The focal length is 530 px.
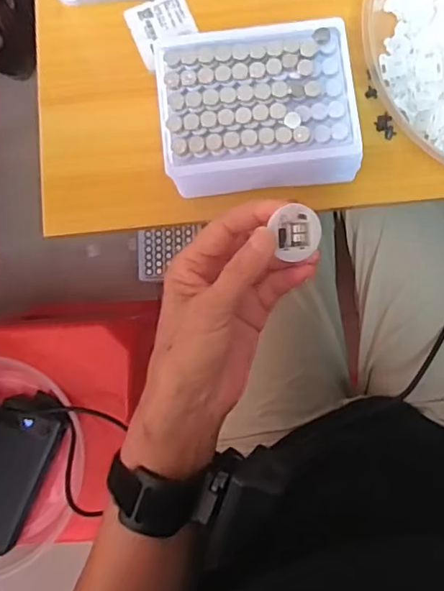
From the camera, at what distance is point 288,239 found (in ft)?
1.00

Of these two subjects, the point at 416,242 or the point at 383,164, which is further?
the point at 416,242

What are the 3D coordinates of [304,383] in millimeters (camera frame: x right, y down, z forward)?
(83, 81, 511)

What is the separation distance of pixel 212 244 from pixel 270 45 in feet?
0.48

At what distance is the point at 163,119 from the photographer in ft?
1.18

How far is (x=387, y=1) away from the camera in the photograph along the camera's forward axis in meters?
0.38

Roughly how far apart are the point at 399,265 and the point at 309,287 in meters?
0.08

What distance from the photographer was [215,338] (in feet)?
0.96

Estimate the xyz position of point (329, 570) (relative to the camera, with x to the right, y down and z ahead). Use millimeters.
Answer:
(64, 152, 310)

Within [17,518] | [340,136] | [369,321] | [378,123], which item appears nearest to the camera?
[340,136]

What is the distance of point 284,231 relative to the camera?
11.93 inches

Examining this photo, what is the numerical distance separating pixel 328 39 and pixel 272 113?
0.07 meters

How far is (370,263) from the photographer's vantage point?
472 millimetres

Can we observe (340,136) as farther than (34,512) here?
No

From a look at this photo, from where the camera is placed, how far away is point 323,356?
20.37 inches

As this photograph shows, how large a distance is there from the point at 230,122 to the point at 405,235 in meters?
0.20

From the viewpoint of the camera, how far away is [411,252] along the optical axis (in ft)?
1.49

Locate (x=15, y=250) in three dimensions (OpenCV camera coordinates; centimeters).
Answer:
(-32.0, -8.1, 93.7)

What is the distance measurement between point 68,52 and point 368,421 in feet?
1.28

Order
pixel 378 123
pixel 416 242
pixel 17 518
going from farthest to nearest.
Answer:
pixel 17 518 > pixel 416 242 > pixel 378 123

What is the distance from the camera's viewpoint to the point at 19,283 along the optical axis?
3.061ft

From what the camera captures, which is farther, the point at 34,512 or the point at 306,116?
the point at 34,512

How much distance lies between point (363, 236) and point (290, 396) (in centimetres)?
16.4
